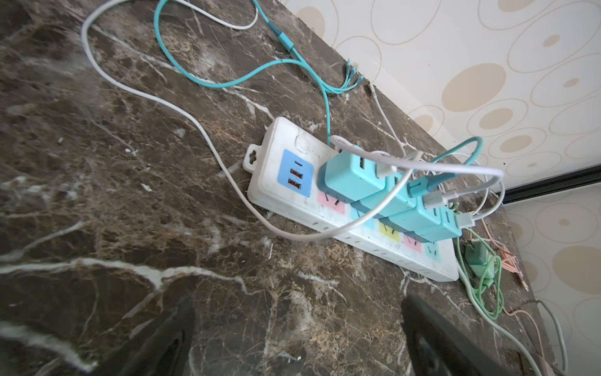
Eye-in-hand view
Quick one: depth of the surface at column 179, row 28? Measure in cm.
about 20.4 cm
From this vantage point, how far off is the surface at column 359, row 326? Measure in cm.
about 20.7 cm
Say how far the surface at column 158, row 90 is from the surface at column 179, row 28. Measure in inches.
about 2.9 in
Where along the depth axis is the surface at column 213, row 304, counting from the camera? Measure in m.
about 0.147 m
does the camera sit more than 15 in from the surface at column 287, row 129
nope
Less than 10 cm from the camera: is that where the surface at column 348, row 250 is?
nope
